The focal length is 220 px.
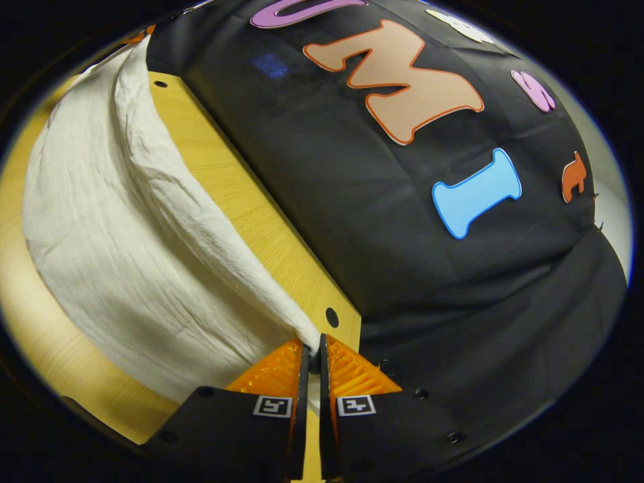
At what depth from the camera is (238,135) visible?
1.483ft

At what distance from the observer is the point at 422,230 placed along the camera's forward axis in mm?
483

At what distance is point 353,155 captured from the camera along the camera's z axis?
16.76 inches

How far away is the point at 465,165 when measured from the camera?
1.284 feet

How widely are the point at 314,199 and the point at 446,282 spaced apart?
1.521 ft

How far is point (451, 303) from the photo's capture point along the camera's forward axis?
0.605m

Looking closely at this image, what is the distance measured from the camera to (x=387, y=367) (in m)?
0.669

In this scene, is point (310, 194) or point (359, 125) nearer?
point (359, 125)

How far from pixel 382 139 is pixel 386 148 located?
2.4 centimetres

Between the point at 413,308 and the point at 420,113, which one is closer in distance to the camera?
the point at 420,113

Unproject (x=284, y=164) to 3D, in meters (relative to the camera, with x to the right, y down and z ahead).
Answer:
(-0.085, -0.205, 0.468)

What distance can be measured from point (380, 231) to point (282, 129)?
0.358 meters

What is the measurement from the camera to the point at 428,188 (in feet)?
1.418

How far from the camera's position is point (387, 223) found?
489 mm

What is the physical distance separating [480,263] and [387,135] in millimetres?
482

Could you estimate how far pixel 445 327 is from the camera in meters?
0.662

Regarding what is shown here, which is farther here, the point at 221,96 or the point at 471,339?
the point at 471,339

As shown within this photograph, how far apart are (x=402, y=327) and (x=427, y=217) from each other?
457mm

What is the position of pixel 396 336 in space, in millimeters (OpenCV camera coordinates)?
(277, 394, 688)

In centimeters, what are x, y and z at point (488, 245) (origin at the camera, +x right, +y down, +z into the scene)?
(47.8, 0.8, 47.9)

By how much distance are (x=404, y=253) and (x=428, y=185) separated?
204mm
